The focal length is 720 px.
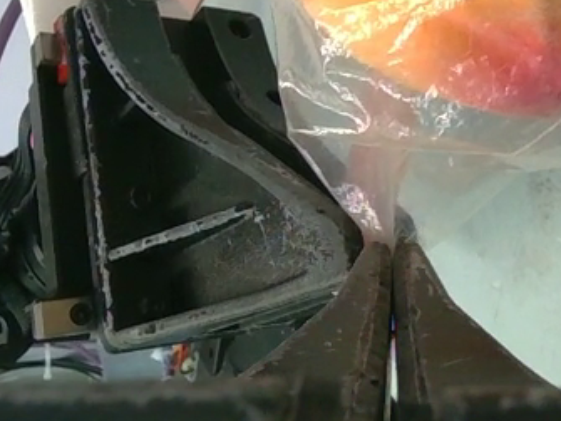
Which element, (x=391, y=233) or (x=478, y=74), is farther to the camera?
(x=391, y=233)

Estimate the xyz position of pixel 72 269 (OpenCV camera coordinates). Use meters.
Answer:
(-0.056, 0.016, 0.211)

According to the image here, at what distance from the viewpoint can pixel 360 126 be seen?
0.137 m

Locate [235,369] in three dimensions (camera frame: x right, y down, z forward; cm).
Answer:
(-2.4, 9.3, 43.7)

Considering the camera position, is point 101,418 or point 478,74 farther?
point 478,74

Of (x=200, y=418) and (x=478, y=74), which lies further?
(x=478, y=74)

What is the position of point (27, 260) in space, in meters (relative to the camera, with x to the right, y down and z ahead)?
(-0.087, 0.017, 0.270)

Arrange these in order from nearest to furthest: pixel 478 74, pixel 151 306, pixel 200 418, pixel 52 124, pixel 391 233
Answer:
pixel 200 418 → pixel 478 74 → pixel 391 233 → pixel 151 306 → pixel 52 124

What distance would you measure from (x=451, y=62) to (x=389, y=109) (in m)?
0.015

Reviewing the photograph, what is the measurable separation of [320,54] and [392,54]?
0.015m

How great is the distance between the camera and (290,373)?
85mm

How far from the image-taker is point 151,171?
0.684ft

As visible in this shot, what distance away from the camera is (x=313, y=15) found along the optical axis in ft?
0.436

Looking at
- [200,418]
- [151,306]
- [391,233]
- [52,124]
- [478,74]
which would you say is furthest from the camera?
[52,124]

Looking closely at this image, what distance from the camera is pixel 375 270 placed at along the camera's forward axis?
0.124 metres

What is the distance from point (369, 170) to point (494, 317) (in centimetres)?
11.5

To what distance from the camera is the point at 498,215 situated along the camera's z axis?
0.759 ft

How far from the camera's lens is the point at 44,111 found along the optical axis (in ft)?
0.728

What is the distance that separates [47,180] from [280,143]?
0.230 feet

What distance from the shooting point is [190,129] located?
18.3cm

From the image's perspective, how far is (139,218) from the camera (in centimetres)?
20.5

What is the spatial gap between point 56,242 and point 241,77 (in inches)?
2.75
